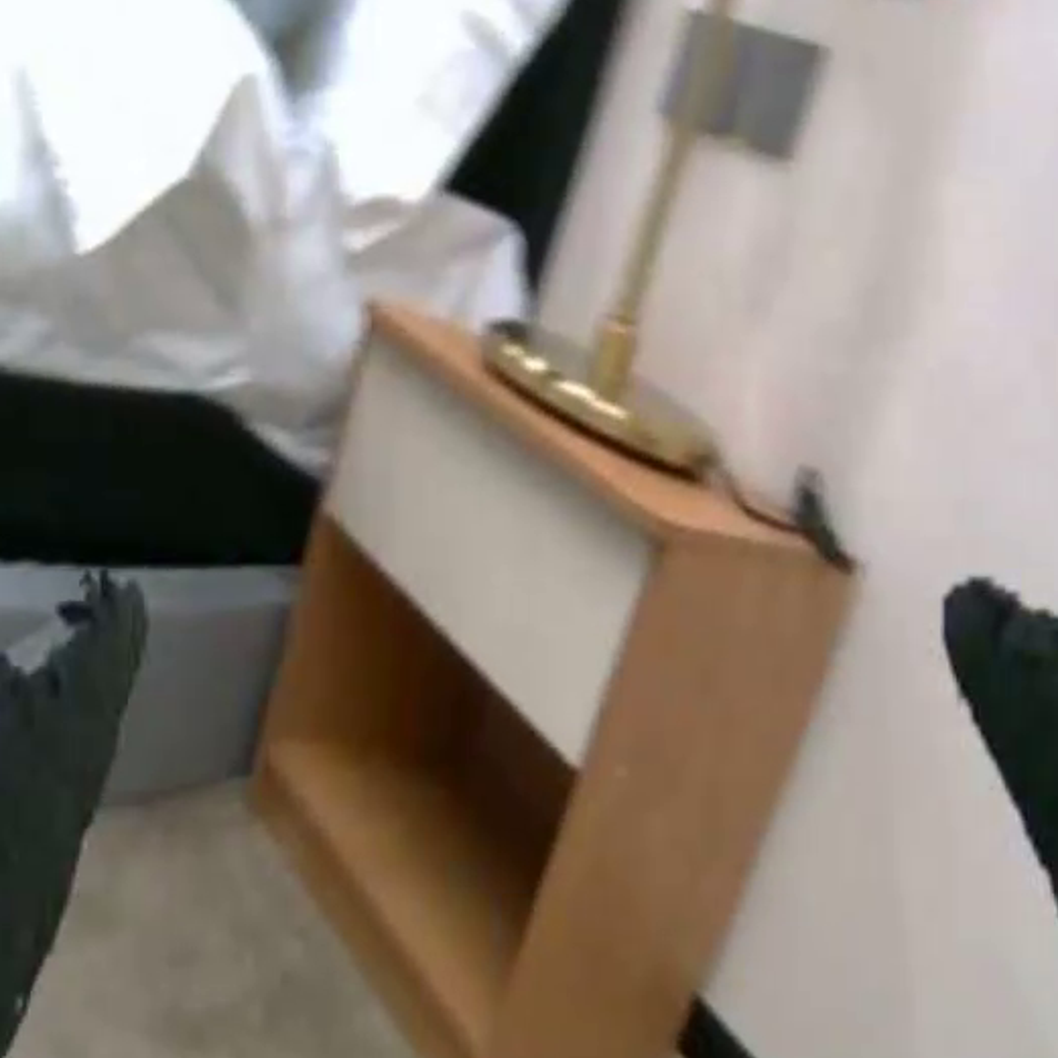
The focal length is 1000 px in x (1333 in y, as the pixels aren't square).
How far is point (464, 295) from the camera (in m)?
1.146
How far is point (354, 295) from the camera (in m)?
1.012
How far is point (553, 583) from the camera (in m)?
0.774
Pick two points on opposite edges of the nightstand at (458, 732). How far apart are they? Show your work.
Actual span ≈ 49.5 cm
Opposite edges: (283, 668), (758, 841)
Span in the image = √((758 - 283)² + (841 - 668)²) = 506 px
